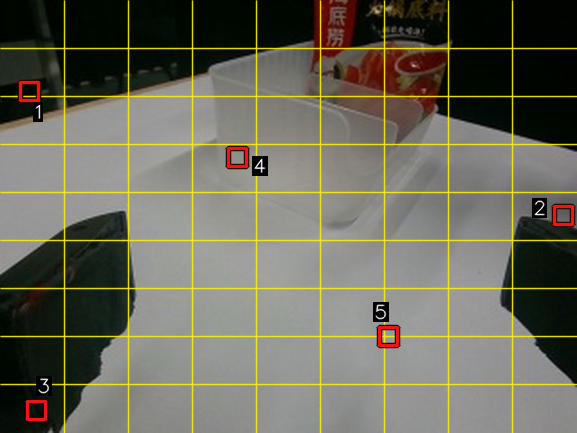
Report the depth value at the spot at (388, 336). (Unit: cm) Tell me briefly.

Roughly 22.4 cm from the viewpoint.

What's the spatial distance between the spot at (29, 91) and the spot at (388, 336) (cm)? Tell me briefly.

I'd say 235.1 cm.

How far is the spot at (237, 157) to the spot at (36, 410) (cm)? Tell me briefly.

My estimate is 27.1 cm.

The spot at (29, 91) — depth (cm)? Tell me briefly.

Approximately 197.9 cm.

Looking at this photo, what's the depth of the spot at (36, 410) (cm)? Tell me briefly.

6.0 cm from the camera.

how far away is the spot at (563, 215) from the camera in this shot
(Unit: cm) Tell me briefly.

I'd estimate 36.0 cm.

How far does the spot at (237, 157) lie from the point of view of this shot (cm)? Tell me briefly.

Roughly 32.0 cm from the viewpoint.

